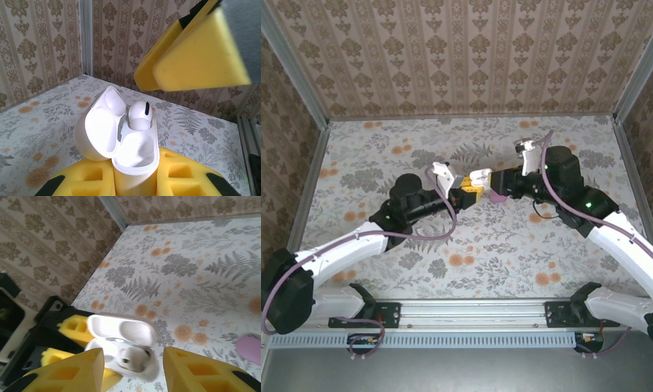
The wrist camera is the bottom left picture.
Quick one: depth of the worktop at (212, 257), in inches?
approx. 18.0 inches
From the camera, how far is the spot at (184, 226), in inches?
approx. 23.2 inches
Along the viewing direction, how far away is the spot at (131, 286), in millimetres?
approx. 567 millimetres
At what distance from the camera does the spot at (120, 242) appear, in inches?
approx. 30.5 inches
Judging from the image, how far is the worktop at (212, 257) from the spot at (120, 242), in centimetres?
approx. 45.3 centimetres
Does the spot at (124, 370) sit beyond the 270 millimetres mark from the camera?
no
